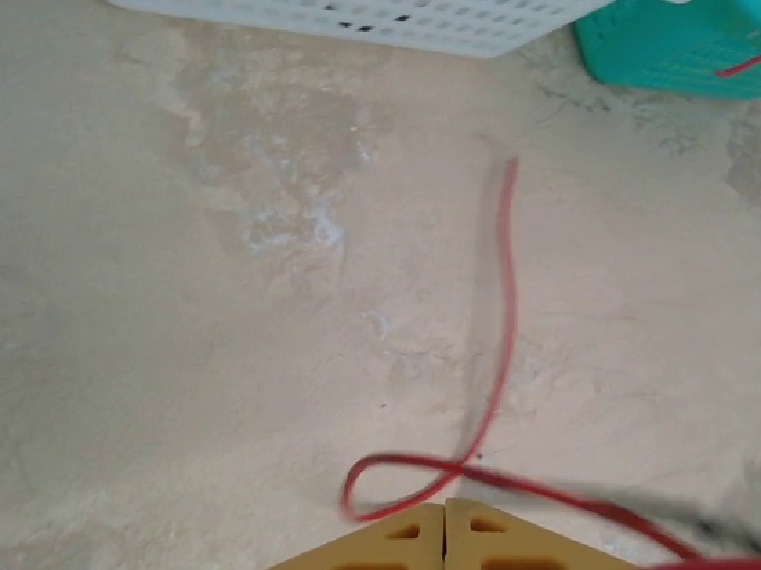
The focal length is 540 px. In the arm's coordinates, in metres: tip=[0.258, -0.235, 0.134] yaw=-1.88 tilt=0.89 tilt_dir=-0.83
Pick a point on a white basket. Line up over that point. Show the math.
White basket: at (479, 28)
Going straight down, the gripper lands at: (265, 502)
Error right in the picture ≈ 0.065 m
Error up in the picture ≈ 0.204 m
Picture right, in the arm's axes = (cos(yaw), sin(yaw)) = (cos(-1.88), sin(-1.88)) = (-0.304, -0.953)
Picture up, in the arm's axes = (-sin(yaw), cos(yaw)) = (0.953, -0.304)
Move = error right × picture right + error up × picture up = 0.065 × (-0.304, -0.953) + 0.204 × (0.953, -0.304) = (0.175, -0.124) m
New position = tip + move = (0.258, -0.235) + (0.175, -0.124) = (0.433, -0.359) m
Length of the move = √(0.175² + (-0.124)²) = 0.214 m
Already lined up (within 0.02 m)? 0.214 ≥ 0.02, so no
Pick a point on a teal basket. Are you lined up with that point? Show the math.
Teal basket: at (655, 44)
Going straight down, the gripper lands at: (265, 502)
Error right in the picture ≈ 0.171 m
Error up in the picture ≈ 0.236 m
Picture right, in the arm's axes = (cos(yaw), sin(yaw)) = (cos(-1.88), sin(-1.88)) = (-0.304, -0.953)
Picture up, in the arm's axes = (-sin(yaw), cos(yaw)) = (0.953, -0.304)
Move = error right × picture right + error up × picture up = 0.171 × (-0.304, -0.953) + 0.236 × (0.953, -0.304) = (0.173, -0.235) m
New position = tip + move = (0.258, -0.235) + (0.173, -0.235) = (0.431, -0.470) m
Length of the move = √(0.173² + (-0.235)²) = 0.292 m
Lined up (within 0.02 m)? 0.292 ≥ 0.02, so no
